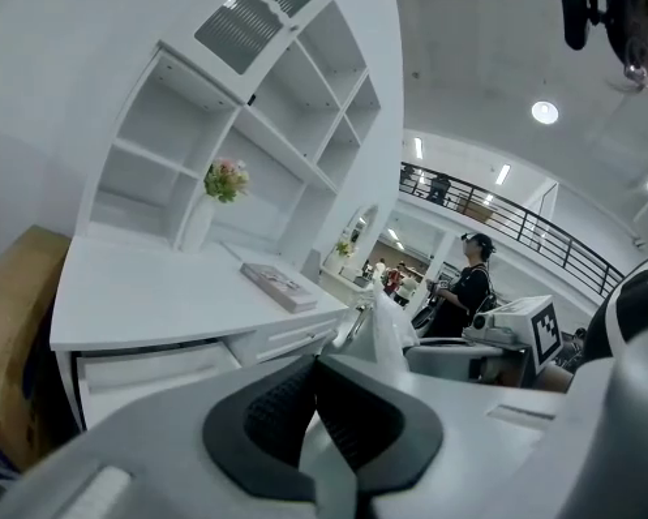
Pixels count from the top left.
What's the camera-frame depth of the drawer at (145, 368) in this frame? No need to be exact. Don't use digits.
twelve inches

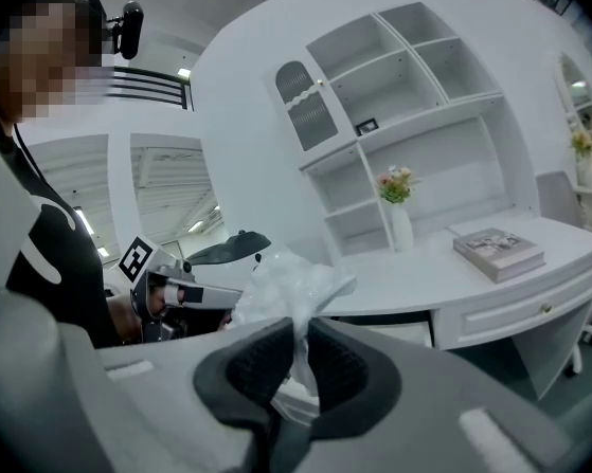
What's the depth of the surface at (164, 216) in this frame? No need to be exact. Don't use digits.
one hundred forty-two inches

